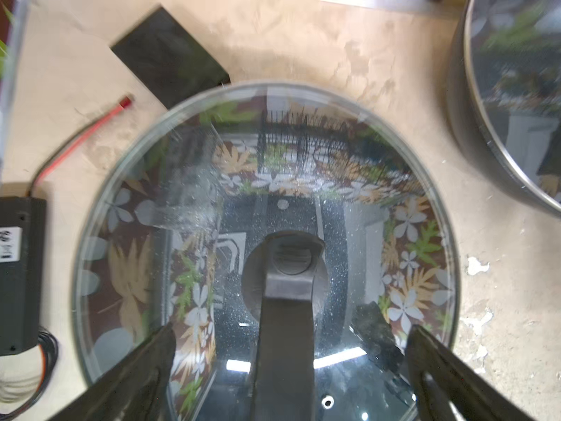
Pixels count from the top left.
how far is the point at (467, 301) from the point at (188, 81) in real life
Use millimetres. -> 406 millimeters
Now find how far the point at (425, 42) is from the point at (36, 70). Use millimetres. -> 490 millimeters
At what distance from the camera does the point at (36, 70) appear in millimetres? -> 286 millimeters
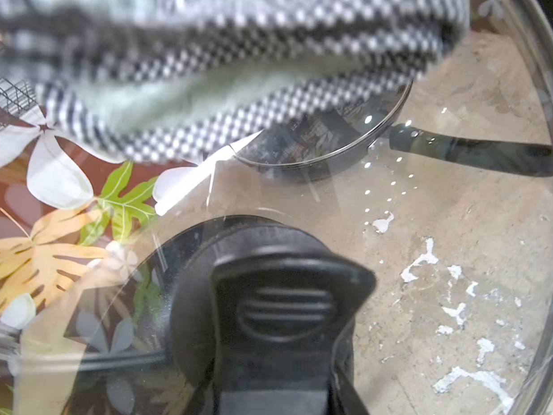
how far is the point at (132, 10) from the point at (310, 78) in real life
Use millimetres. -> 43 millimeters
Now find how far the point at (141, 20) is from the point at (455, 394). Use millimetres. -> 353 millimeters
At what distance from the camera does the point at (76, 51) appear in millimetres? -> 61 millimeters
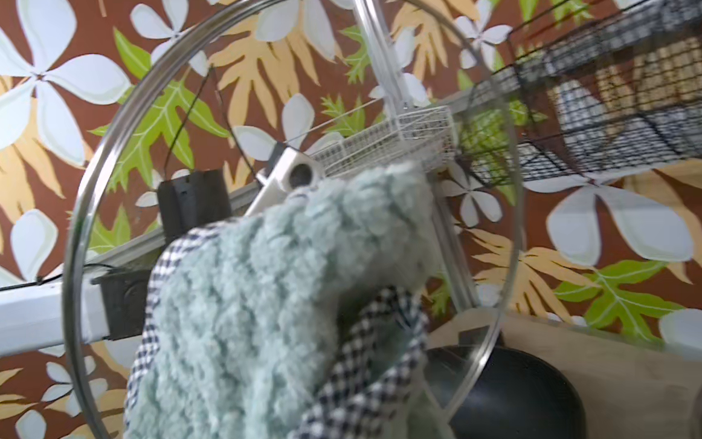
how far is the point at (404, 95) from the point at (332, 31) in real life
Use millimetres. -> 186 millimeters
Now find how far the point at (446, 242) is from the point at (255, 146). Use millimetres. -> 472 millimeters
At what distance from the camera does the point at (255, 146) appear in millimetres? -> 759 millimeters
